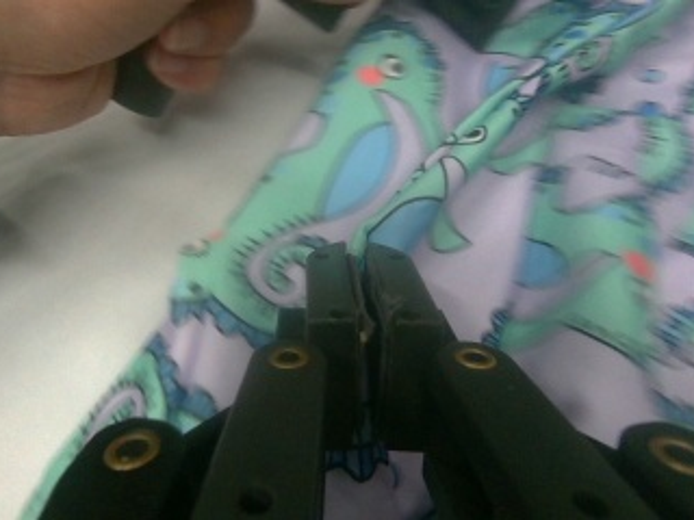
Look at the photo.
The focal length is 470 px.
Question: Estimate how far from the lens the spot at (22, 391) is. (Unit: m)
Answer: 0.142 metres.

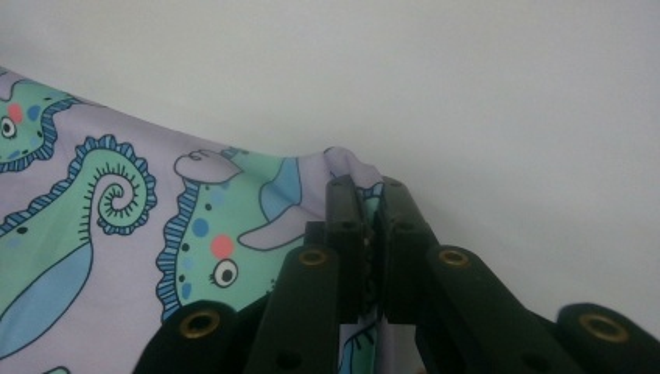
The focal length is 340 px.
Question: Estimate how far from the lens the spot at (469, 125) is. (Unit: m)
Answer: 0.152 metres.

